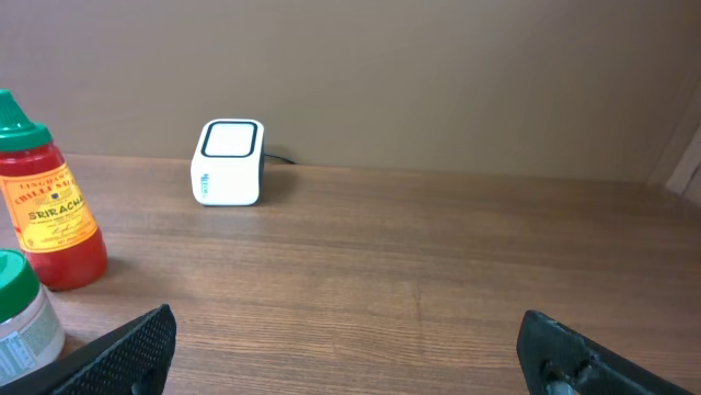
In the camera frame (x right, y down, z forward), what are the coordinates of the white scanner if the origin is placed at the point where the gripper's fingertips meet? Use inches. (-6.4, -3.3, 15.1)
Give the coordinates of the bottle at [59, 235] relative to where the fingertips meet when the gripper is closed, in inches, camera axes x right, y down, z forward. (-10.1, 0.0, 8.6)
Using the camera axes x right, y down, z forward, what are the x, y, z coordinates of the jar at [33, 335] in inches? (-8.5, 3.8, 9.5)
